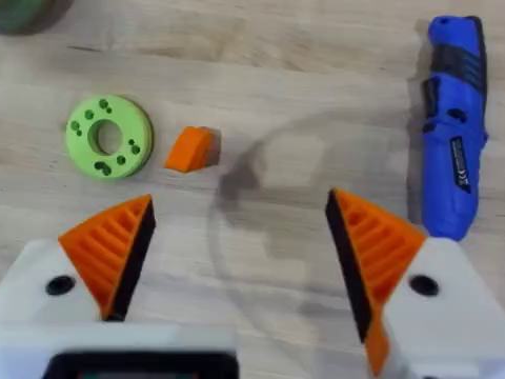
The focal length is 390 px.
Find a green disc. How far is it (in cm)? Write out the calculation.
Location: (115, 110)
Edges: (65, 137), (152, 137)
Span in pixels = 152 − 65 = 87 px
Physical span ≈ 9.2 cm
Depth = focal length × physical span / span in pixels = 390 × 9.2 / 87 = 41.2 cm
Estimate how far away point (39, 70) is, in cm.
42.3
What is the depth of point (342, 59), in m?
0.39
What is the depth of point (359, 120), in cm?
38.9
